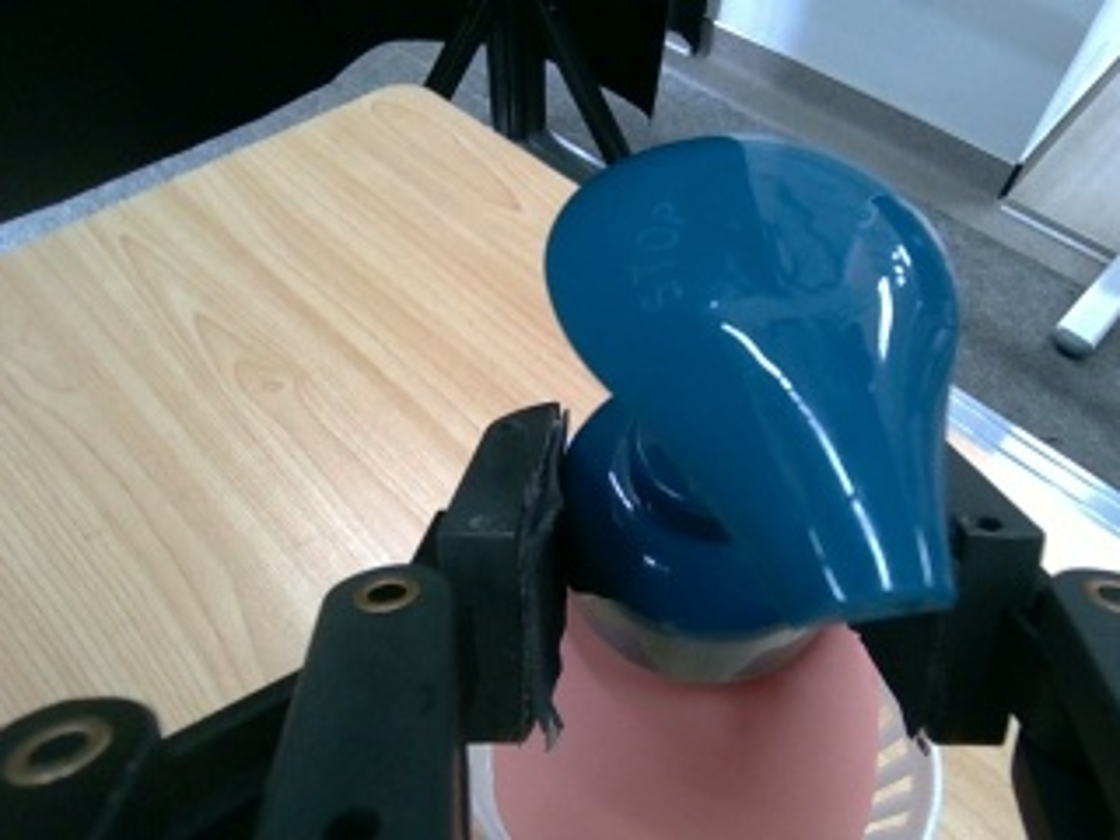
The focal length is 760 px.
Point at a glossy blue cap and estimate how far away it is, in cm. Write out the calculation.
Position in the image: (754, 292)
Edge pixels: (614, 397), (949, 366)
Apparent size = √((949 − 614)² + (397 − 366)²) = 336 px
Actual size ≈ 2.9 cm
Distance from the camera = focal length × actual size ÷ apparent size = 760 × 2.9 ÷ 336 = 6.6 cm
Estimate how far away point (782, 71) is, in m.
1.618
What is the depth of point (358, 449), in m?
0.325
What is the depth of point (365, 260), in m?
0.393
